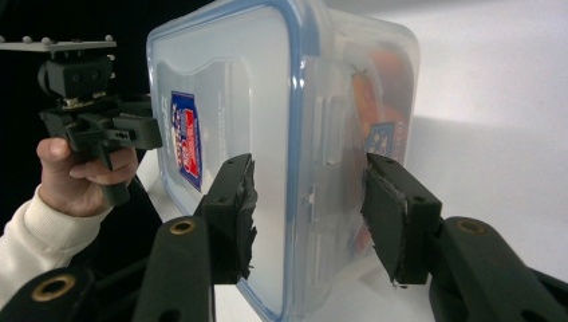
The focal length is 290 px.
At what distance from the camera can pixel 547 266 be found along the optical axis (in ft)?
0.349

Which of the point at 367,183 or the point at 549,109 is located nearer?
the point at 367,183

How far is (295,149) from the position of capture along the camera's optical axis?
8.2 centimetres

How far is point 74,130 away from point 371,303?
0.782ft

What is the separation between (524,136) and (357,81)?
0.087 metres

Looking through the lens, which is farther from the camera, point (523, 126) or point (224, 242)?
point (523, 126)

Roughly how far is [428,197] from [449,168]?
0.082 metres

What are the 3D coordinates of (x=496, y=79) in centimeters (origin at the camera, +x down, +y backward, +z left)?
(-4.0, -14.0, -10.4)

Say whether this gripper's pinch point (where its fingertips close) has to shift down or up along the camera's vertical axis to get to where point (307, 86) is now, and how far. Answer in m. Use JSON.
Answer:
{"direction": "up", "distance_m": 0.029}

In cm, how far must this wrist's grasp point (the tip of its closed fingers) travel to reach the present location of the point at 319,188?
2.4

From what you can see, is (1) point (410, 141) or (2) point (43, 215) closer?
(1) point (410, 141)

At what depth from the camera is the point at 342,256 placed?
0.107 m

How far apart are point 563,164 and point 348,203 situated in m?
0.088

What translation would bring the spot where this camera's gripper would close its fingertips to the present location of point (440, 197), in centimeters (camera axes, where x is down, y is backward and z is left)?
(0.9, -2.9, -6.8)

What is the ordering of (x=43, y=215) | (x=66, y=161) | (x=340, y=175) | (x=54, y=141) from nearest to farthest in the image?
(x=340, y=175) < (x=54, y=141) < (x=66, y=161) < (x=43, y=215)

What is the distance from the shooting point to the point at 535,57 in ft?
0.430

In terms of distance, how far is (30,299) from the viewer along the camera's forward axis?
0.052m

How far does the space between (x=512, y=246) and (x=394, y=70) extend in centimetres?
8.5

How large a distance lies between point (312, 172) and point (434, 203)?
1.29 inches

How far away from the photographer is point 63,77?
241 mm

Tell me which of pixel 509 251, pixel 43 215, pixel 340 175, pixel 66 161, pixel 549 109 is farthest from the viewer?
pixel 43 215

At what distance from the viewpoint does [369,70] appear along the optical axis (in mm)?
99

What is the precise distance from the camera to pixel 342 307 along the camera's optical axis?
16.0 centimetres

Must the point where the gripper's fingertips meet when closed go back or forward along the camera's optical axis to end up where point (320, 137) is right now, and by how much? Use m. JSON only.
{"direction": "back", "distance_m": 0.028}

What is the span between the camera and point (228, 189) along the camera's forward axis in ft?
0.261

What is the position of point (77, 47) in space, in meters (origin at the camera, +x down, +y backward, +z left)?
(-0.097, -0.246, 0.175)

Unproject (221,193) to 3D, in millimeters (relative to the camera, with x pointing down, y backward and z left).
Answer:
(9, -77, 16)
